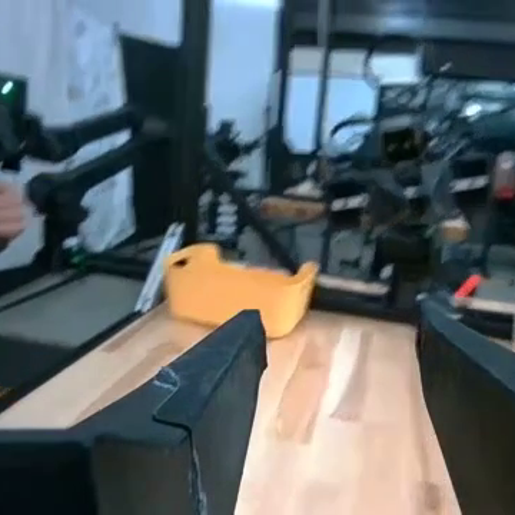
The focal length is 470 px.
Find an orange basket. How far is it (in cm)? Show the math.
Position in the image: (215, 288)
Edge pixels: (164, 276), (308, 303)
Size in pixels = √((308 - 164)² + (303 - 276)²) = 147 px
Actual size ≈ 19.8 cm
Depth = focal length · actual size / size in pixels = 470 · 19.8 / 147 = 63.3 cm
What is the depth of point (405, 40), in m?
4.187
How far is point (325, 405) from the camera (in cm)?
48.0
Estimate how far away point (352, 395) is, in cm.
50.4
